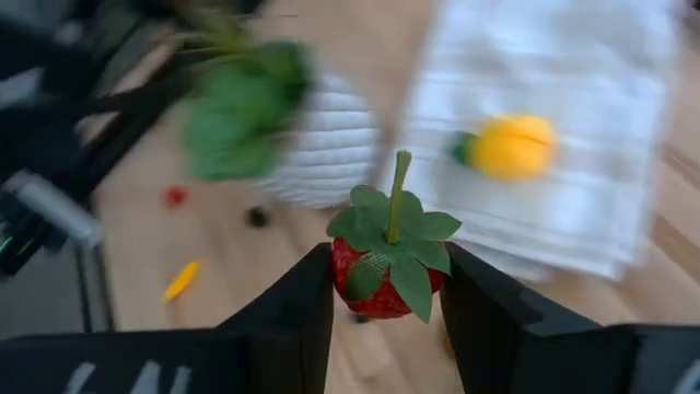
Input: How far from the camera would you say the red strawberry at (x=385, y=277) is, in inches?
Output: 3.4 inches.
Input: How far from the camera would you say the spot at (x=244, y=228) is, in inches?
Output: 17.4 inches.
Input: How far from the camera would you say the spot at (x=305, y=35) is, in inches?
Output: 18.6 inches.
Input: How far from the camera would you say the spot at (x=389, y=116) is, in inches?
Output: 15.0 inches.
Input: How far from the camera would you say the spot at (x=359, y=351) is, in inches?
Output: 13.2 inches.
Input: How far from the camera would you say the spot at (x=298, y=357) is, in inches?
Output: 2.4 inches.
